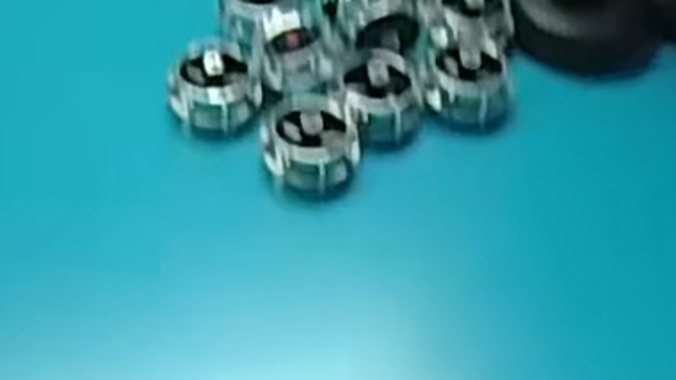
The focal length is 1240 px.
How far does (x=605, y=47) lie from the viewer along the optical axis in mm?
371

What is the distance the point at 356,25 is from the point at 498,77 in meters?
0.042

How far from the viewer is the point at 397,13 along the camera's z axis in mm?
351

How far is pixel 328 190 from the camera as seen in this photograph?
1.069 feet

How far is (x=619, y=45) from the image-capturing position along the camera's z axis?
1.220 ft

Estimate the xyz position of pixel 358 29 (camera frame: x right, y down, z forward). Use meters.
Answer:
(0.006, -0.045, 0.351)

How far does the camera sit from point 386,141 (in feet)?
1.108

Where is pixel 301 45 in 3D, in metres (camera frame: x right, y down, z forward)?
(-0.010, -0.041, 0.349)

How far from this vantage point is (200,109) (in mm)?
335

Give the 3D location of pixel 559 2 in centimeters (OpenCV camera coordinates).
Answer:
(6.5, -5.5, 37.2)

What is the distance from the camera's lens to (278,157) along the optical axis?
1.064ft

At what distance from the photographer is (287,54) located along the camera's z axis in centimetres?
34.8

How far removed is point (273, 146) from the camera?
0.326m
